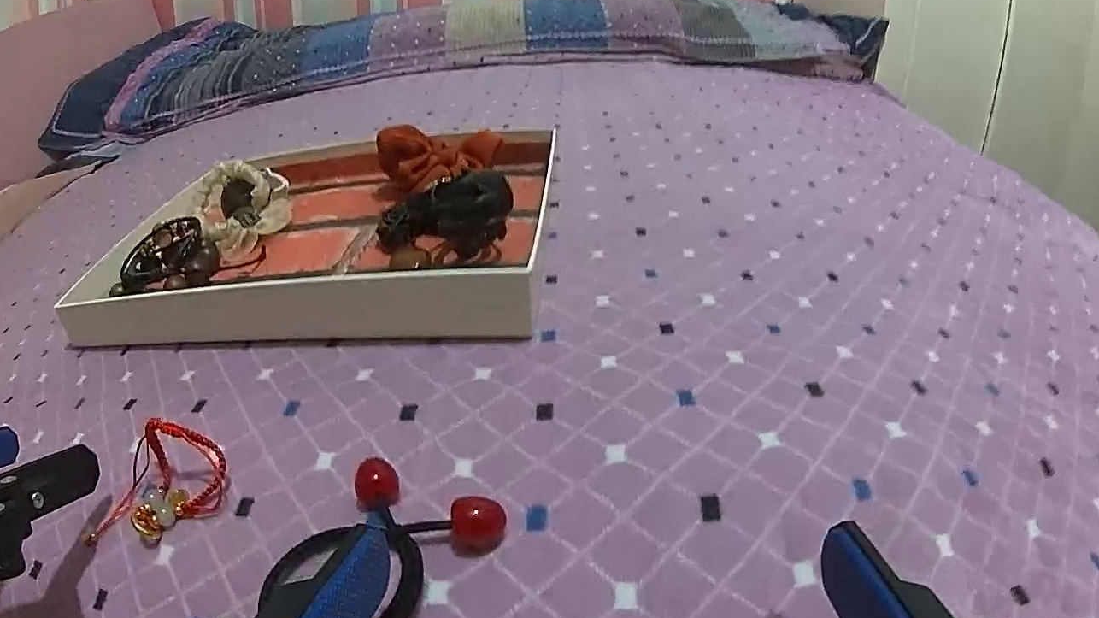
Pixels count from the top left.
Query: Which horizontal direction in the frame leads the white wardrobe at x=996, y=66 to the red bead at x=474, y=517?
Result: Left.
Query: In the photo, does the orange scrunchie at x=413, y=158 lie right or left of the white wardrobe at x=996, y=66?
Result: Left.
Query: To get the white wardrobe at x=996, y=66 over to the orange scrunchie at x=413, y=158, would it have to move closer to the camera or farther from the camera?
Result: Closer.
